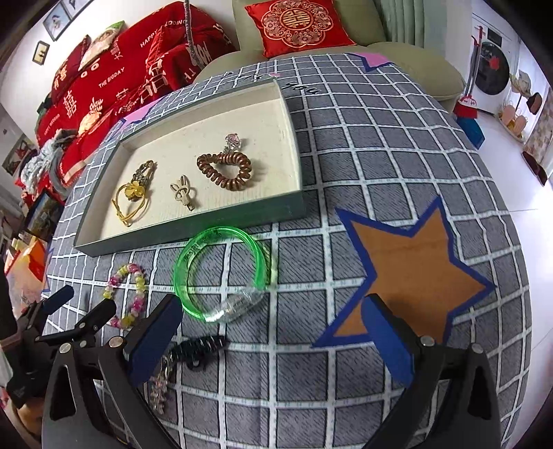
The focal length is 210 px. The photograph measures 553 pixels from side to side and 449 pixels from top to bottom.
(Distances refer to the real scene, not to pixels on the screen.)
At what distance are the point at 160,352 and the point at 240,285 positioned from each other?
0.083 meters

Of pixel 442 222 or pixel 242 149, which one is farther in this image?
pixel 242 149

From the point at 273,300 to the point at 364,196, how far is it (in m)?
0.110

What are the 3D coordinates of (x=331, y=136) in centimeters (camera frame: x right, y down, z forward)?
(6.4, -10.5, 20.0)

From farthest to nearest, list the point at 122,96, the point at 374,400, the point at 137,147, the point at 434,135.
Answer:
the point at 122,96, the point at 137,147, the point at 434,135, the point at 374,400

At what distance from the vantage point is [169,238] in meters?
0.179

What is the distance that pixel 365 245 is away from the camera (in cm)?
14.5

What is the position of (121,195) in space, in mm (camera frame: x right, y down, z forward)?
(-213, -58, 245)

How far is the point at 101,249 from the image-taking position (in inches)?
7.52

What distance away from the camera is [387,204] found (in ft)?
0.505

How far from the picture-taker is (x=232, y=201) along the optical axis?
18.7 cm

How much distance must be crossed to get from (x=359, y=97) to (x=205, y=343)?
13.04 inches

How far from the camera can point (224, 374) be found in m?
0.127

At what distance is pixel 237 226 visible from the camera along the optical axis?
0.547 ft

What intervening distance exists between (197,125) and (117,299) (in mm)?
253

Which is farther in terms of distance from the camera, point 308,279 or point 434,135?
point 434,135

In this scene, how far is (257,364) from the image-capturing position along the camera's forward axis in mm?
126

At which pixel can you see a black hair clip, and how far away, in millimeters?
(200,348), 126 millimeters

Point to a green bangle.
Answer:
(221, 273)
